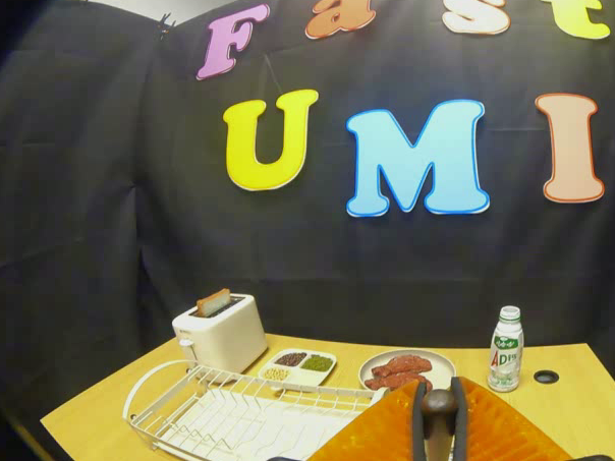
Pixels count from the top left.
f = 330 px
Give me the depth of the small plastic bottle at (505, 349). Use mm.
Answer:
approximately 457 millimeters
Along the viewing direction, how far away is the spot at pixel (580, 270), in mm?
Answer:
approximately 561 millimeters
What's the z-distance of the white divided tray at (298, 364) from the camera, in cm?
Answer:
approximately 70.8 centimeters
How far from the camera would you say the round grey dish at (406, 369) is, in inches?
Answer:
approximately 24.0 inches
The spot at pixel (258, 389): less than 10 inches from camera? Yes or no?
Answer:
no
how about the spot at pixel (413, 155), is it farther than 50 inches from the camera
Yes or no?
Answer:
no
